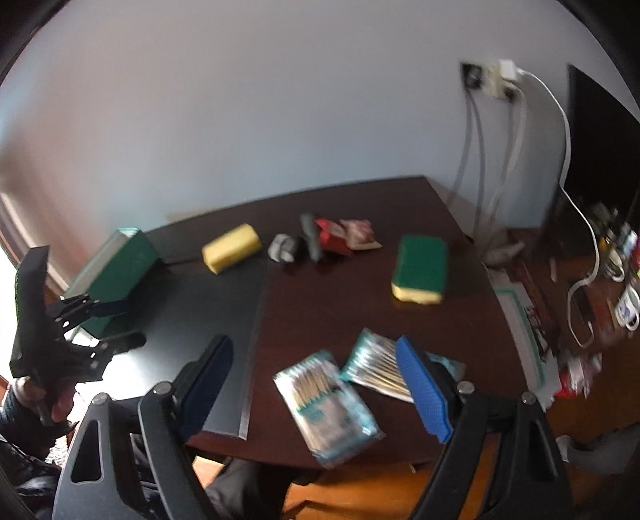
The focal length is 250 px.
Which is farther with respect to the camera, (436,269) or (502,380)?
(436,269)

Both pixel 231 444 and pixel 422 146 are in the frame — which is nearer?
pixel 231 444

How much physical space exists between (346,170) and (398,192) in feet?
0.470

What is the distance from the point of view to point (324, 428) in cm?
22.2

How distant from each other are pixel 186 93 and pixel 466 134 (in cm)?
69.8

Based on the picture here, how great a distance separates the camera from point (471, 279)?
318mm

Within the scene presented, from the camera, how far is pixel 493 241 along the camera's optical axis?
2.216 feet

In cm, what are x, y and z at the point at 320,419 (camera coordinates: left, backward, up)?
(-0.8, -22.9, -15.6)

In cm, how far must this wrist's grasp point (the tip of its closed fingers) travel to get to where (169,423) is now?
8.7

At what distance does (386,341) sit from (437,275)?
115 millimetres

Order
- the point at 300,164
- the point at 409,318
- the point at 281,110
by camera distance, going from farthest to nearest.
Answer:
the point at 300,164, the point at 281,110, the point at 409,318

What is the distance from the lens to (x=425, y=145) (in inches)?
19.65

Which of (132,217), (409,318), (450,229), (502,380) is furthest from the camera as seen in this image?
(132,217)

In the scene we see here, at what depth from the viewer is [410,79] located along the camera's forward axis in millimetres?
386

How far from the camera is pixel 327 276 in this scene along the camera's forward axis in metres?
0.390

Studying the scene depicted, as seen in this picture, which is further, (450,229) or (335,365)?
(450,229)

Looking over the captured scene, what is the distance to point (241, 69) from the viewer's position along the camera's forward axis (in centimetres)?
39.2

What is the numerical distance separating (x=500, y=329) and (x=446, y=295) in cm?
9.5

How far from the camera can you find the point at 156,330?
0.389 m

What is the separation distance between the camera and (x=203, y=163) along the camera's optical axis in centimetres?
56.5

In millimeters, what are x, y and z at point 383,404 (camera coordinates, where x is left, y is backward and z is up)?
(-78, -236, -145)

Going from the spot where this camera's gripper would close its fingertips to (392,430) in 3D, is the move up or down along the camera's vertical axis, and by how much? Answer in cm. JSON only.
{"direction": "down", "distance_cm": 13.1}

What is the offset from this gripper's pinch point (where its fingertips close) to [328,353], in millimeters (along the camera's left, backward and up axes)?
(-18, -164, -63)

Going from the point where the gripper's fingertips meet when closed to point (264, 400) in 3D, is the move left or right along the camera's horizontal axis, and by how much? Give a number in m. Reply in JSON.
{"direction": "left", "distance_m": 0.061}

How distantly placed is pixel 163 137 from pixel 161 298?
0.430 meters

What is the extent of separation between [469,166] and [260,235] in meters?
0.566

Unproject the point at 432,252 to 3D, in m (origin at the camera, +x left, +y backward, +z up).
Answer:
(-0.177, -0.335, 0.031)
